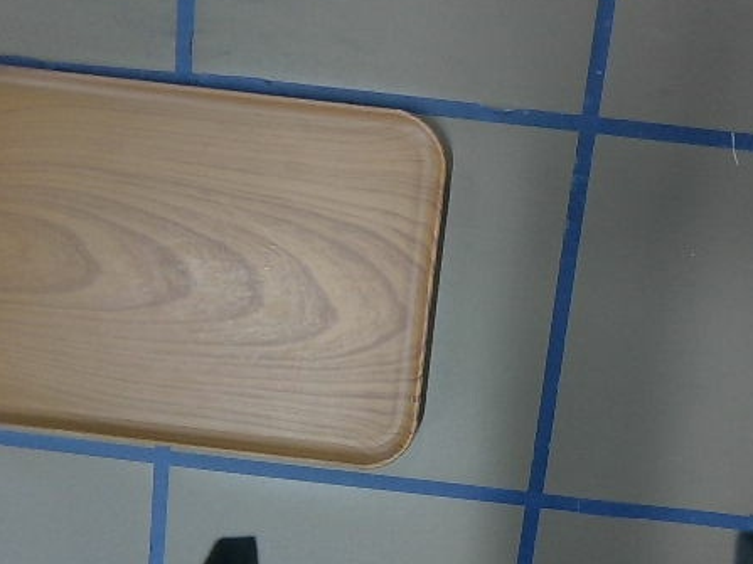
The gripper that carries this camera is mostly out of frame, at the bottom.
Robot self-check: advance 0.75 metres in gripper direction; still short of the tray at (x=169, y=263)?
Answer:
No
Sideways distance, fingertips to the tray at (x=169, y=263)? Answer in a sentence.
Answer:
Compared with the fingertips, the tray at (x=169, y=263) sits off to the side by 17.5 centimetres to the left.
